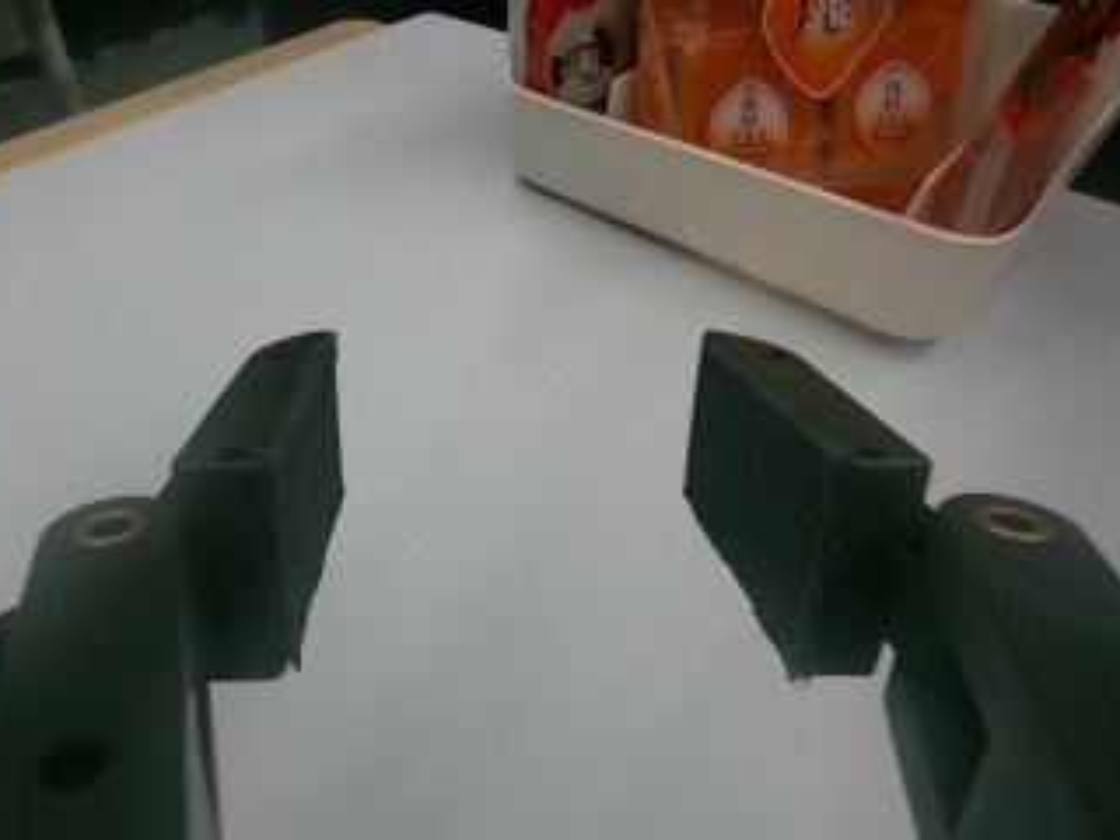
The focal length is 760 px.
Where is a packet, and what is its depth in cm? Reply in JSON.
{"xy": [810, 85], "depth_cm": 30.7}
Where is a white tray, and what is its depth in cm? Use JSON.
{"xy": [901, 274], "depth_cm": 27.3}
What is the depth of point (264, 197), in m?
0.37
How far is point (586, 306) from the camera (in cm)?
31.3
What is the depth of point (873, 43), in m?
0.31
